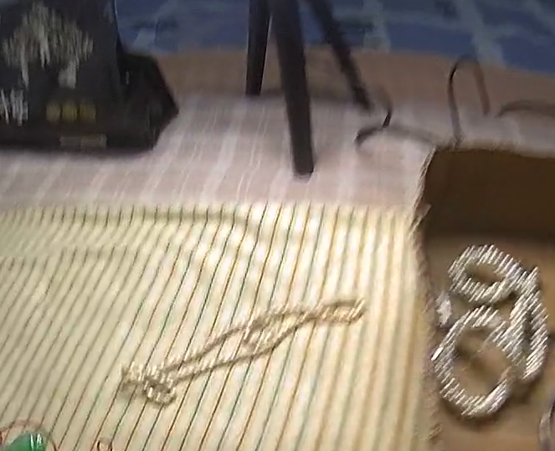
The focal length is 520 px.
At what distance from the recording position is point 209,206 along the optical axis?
0.348 m

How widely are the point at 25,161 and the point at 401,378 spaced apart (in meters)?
0.372

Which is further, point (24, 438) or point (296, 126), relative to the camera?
point (296, 126)

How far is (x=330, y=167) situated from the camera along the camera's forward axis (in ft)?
1.273

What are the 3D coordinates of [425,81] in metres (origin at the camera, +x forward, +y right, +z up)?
(0.482, 0.149, 0.146)

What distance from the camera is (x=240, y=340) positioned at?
0.280 meters

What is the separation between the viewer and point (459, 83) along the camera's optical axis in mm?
481

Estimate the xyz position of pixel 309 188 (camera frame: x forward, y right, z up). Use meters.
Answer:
(0.371, 0.023, 0.027)

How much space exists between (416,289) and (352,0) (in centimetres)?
56.4

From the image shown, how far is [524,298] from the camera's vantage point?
26.6cm

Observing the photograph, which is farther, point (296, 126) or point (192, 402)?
point (296, 126)

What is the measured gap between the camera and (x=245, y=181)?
0.379m

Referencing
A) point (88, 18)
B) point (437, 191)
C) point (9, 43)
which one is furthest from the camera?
point (9, 43)

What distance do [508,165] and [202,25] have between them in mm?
482

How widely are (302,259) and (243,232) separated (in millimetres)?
44

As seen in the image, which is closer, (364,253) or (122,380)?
(122,380)

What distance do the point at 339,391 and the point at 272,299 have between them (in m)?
0.071

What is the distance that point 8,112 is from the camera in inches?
16.79

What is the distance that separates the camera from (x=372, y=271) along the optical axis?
30.7 centimetres

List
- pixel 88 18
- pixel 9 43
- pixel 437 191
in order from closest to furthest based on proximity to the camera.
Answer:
pixel 437 191 → pixel 88 18 → pixel 9 43

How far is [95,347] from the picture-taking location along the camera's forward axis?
27.7cm

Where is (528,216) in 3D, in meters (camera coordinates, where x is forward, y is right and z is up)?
(0.310, 0.164, 0.016)

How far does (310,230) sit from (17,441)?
21.9cm
